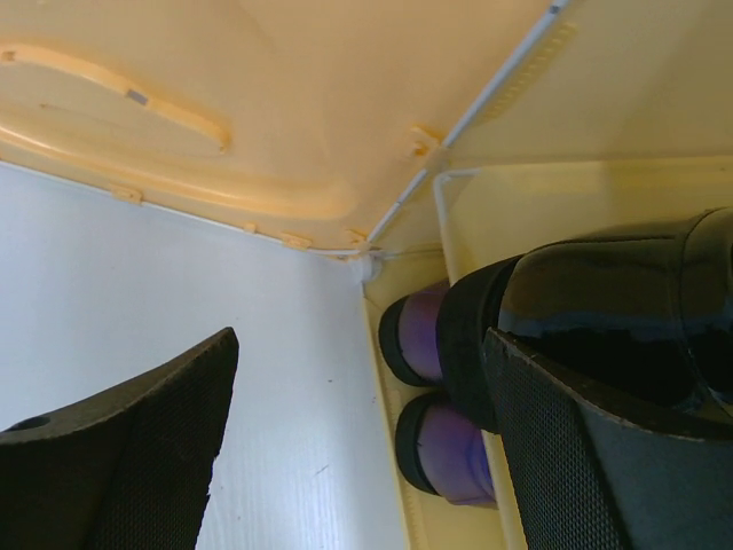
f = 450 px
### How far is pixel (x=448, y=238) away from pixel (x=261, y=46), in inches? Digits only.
4.5

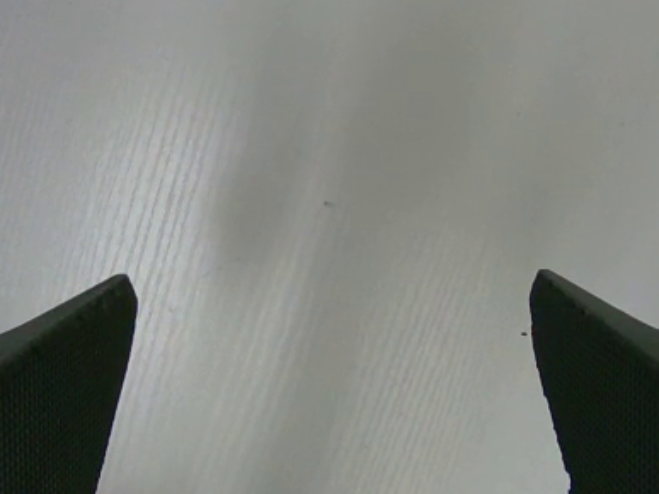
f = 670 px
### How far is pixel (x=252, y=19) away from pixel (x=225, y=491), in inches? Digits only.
8.2

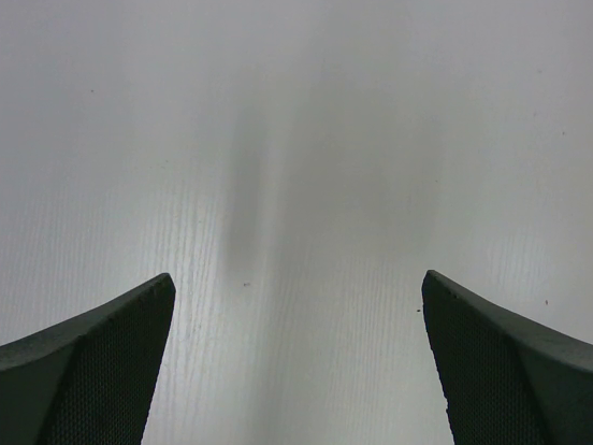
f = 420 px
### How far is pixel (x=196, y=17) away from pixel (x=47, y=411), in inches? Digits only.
11.6

